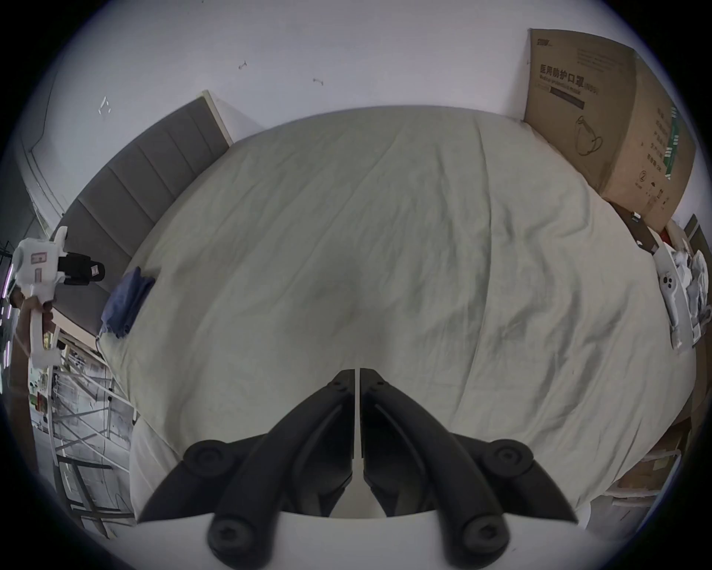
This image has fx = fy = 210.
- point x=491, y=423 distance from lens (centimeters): 13.8
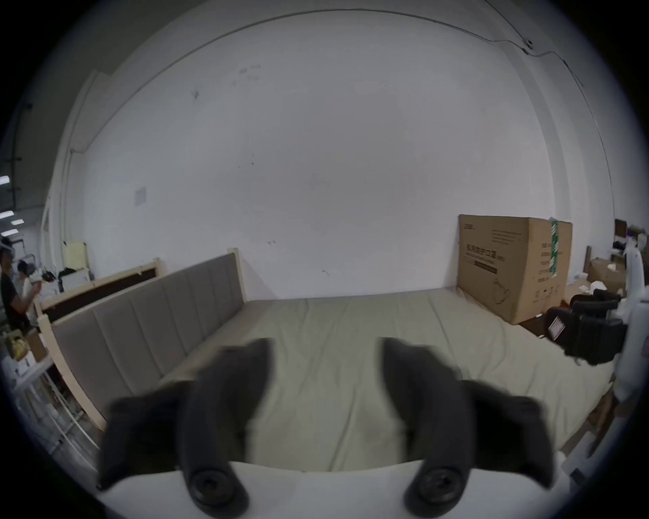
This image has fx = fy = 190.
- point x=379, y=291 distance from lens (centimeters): 121.1
